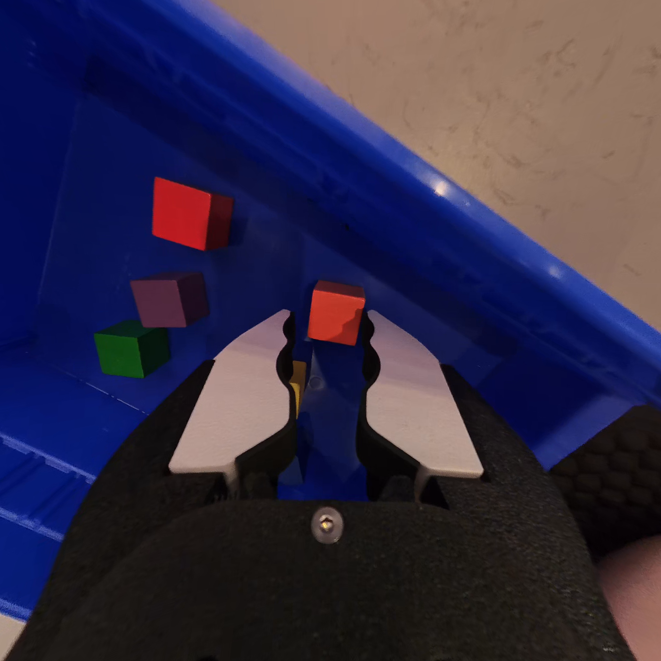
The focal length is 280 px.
How far is the orange wooden cube near <334, 311> from where the picture was taken (centimeters)?
13.2 centimeters
please estimate depth for the surface at <124, 159>
Answer in centimeters.
14.2 centimeters
camera distance: the surface at <322, 595> less than the surface at <233, 496>? Answer yes or no.
yes
If you measured from the camera, how much farther would the green wooden cube near <129, 348> be than the red wooden cube near <186, 212> (centimeters)?
2.8 centimeters
Where along the depth axis is the purple wooden cube near <168, 298>, counting from the camera (centimeters)?
13.9 centimeters
Please tell me whether the surface at <613, 235> or the surface at <441, 33> is farther from the camera.
the surface at <613, 235>
